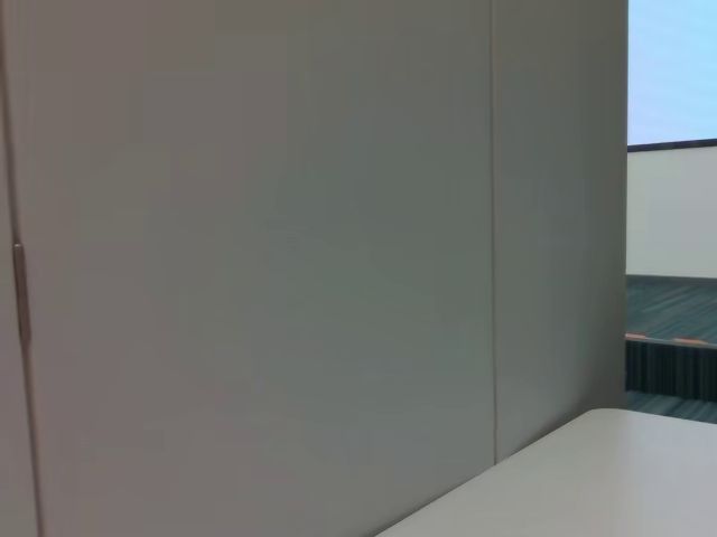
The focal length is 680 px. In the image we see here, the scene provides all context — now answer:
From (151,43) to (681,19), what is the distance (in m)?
4.677

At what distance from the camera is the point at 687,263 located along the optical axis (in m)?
4.448

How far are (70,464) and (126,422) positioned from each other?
0.032 metres

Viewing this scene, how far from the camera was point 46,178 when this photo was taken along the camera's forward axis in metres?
0.312

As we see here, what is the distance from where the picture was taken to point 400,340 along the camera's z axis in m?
0.512

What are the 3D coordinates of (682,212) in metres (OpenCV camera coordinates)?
(2.125, -0.383, 4.417)

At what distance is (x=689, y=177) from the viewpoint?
172.10 inches

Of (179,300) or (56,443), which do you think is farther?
(179,300)

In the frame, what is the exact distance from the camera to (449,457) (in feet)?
1.866

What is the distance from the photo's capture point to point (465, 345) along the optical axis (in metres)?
0.580

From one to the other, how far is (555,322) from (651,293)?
392.7cm

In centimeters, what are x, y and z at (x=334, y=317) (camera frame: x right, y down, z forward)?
(-1.1, 3.1, 45.7)

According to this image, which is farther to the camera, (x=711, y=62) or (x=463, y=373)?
(x=711, y=62)

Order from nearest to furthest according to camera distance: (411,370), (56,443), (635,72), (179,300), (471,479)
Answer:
(56,443)
(179,300)
(411,370)
(471,479)
(635,72)

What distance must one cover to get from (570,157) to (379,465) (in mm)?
410

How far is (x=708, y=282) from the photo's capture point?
14.354ft

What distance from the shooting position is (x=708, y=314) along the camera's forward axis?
11.739ft

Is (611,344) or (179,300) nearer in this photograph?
(179,300)

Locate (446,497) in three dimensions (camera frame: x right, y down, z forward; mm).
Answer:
(77, 184, 557)

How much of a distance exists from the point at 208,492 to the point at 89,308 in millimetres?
131

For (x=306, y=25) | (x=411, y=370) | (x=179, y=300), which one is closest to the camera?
(x=179, y=300)

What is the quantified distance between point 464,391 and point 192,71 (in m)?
0.351

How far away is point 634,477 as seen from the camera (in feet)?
1.903
